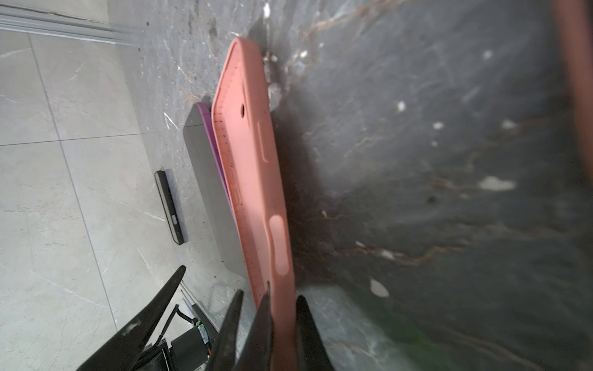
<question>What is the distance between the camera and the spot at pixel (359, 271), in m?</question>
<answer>0.093</answer>
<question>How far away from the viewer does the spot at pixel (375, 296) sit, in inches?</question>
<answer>3.5</answer>
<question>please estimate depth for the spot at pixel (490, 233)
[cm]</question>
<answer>5.6</answer>
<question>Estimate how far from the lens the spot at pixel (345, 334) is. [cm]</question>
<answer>11.0</answer>
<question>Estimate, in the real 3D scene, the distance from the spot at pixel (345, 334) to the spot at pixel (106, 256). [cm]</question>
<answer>71.4</answer>
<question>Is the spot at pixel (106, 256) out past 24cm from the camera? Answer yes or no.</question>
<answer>Yes</answer>
